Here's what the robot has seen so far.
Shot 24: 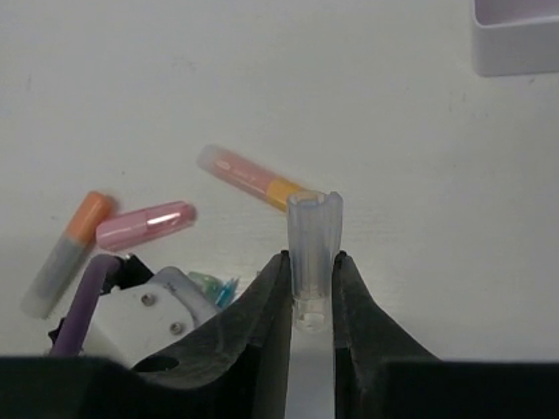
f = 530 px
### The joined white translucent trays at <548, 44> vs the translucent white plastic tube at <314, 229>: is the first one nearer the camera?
No

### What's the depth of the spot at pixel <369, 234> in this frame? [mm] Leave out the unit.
392

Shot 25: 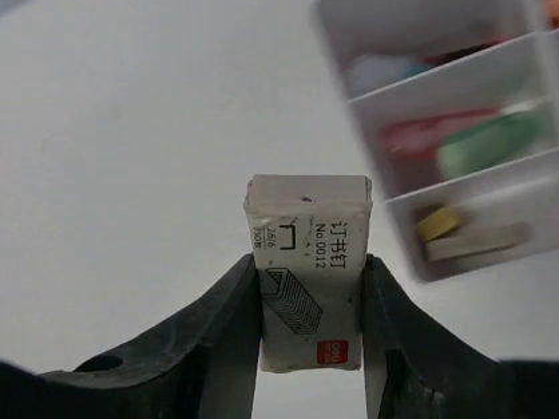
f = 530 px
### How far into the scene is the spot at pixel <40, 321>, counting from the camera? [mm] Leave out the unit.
483

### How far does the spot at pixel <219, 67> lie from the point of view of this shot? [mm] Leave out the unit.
427

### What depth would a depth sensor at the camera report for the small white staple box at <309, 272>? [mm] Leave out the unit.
131

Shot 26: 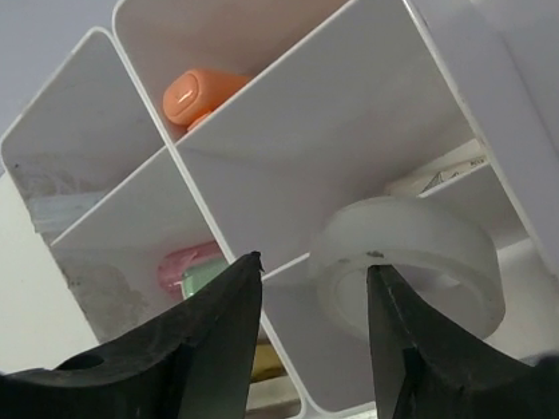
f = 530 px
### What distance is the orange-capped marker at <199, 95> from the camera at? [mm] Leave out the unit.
175

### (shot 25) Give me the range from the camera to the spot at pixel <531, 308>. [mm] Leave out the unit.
317

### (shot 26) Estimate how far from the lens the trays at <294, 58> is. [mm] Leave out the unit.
154

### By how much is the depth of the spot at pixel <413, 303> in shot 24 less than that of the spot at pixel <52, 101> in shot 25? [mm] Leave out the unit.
129

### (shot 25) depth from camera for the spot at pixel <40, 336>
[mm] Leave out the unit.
481

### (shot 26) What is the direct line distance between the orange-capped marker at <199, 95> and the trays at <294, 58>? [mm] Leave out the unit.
37

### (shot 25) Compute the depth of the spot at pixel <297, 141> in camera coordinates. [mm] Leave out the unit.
393

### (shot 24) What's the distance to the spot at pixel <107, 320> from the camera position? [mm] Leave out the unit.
237

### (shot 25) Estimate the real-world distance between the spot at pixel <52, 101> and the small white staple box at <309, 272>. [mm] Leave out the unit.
440

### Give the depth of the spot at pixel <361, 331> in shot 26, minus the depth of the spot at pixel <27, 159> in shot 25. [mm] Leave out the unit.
-336

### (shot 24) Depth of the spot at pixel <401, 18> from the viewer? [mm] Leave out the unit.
428

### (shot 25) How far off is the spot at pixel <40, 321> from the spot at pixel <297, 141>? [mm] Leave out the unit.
283

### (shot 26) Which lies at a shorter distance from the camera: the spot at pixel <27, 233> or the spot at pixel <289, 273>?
spot at pixel <289, 273>

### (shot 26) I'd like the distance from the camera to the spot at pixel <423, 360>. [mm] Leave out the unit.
75

